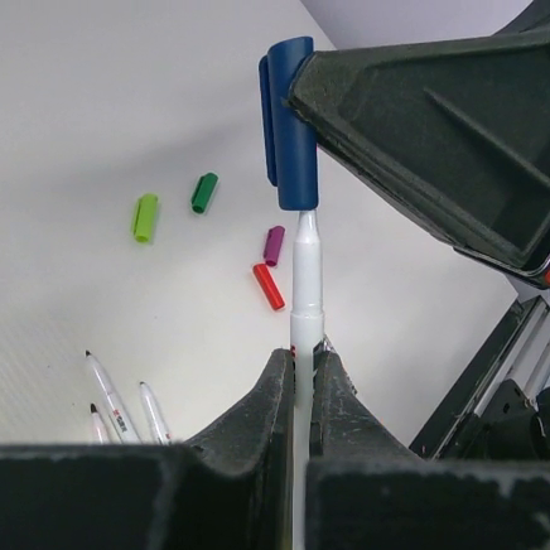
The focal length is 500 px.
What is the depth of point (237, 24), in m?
0.560
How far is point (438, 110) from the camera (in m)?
0.126
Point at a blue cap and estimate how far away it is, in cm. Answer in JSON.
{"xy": [289, 138], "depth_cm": 12.3}
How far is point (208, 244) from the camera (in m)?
0.414
